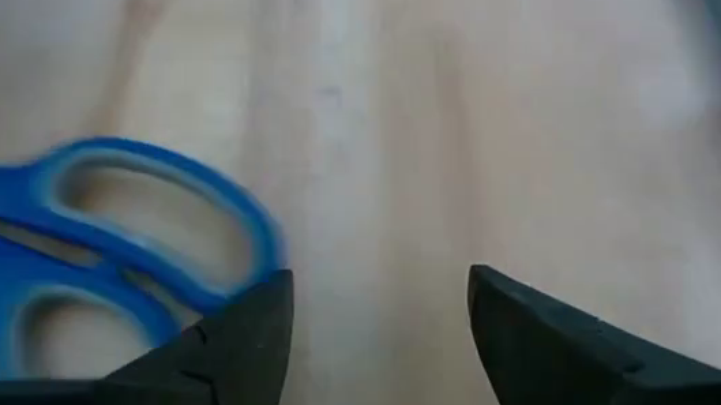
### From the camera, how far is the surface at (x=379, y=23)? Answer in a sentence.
From the viewpoint of this photo, the surface at (x=379, y=23) is 7.0in away.

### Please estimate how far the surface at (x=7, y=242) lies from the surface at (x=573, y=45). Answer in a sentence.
Measured point to point, the surface at (x=7, y=242) and the surface at (x=573, y=45) are 8.5in apart.

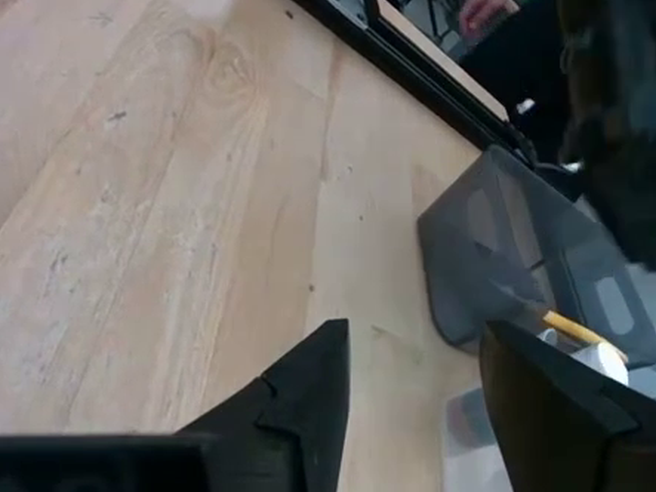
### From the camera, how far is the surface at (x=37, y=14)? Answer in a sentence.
From the viewpoint of this photo, the surface at (x=37, y=14) is 9.9in away.

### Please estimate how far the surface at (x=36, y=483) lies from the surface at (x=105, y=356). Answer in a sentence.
Measured point to point, the surface at (x=36, y=483) and the surface at (x=105, y=356) are 6.5in apart.

